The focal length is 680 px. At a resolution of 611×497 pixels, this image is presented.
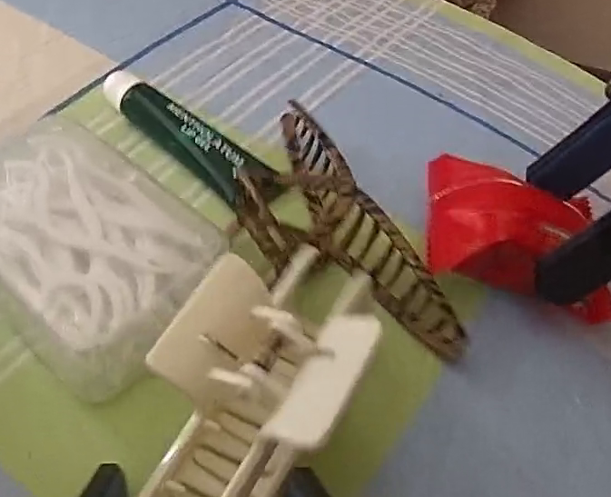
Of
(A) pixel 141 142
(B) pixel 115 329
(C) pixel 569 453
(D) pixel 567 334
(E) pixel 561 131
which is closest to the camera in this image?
(B) pixel 115 329

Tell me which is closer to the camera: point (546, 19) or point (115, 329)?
point (115, 329)

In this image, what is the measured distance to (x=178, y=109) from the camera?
247mm

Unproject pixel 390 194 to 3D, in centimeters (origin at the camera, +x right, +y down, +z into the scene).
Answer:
(3.2, -2.0, 24.9)

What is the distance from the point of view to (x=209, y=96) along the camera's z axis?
272 mm

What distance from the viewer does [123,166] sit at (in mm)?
206

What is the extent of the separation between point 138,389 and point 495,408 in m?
0.106

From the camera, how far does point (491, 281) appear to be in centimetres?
21.6

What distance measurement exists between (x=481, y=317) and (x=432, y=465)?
0.185 ft

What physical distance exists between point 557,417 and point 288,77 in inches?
6.94

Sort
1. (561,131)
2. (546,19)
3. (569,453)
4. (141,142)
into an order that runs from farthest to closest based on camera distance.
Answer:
(546,19) > (561,131) > (141,142) > (569,453)

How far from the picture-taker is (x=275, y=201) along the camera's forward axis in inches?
9.09

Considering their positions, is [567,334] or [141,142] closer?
[567,334]

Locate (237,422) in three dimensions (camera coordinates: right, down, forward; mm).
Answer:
(-14, 37, 141)

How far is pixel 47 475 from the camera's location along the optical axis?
0.163m

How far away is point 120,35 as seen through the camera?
11.51 inches

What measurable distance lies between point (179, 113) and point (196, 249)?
77 mm

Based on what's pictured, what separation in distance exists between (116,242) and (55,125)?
5.4 cm

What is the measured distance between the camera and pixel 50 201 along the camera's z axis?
193 millimetres

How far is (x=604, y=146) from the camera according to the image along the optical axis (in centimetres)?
21.1

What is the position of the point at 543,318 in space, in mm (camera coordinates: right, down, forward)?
(82, 22, 221)

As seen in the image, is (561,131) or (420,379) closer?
(420,379)

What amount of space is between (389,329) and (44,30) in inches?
8.27
